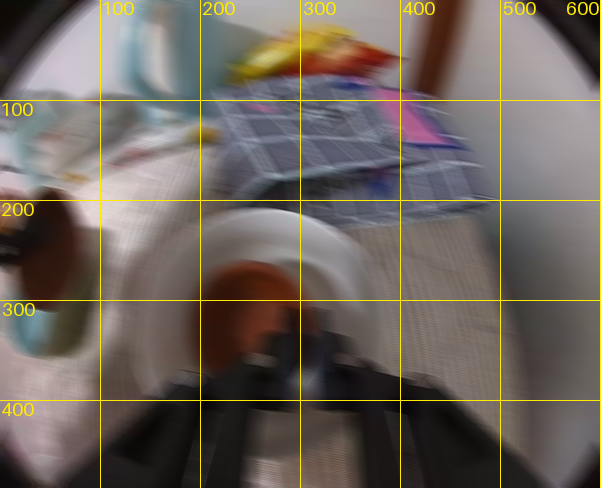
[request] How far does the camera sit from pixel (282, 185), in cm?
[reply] 18 cm
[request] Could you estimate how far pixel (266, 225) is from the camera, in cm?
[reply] 12 cm
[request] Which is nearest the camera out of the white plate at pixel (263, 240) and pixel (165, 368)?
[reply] Pixel (165, 368)
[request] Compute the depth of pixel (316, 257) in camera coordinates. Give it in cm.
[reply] 12 cm
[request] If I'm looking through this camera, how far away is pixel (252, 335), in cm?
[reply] 12 cm
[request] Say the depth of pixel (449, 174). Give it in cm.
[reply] 18 cm
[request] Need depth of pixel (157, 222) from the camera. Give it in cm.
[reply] 19 cm
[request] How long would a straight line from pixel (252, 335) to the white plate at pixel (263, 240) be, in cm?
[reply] 5 cm
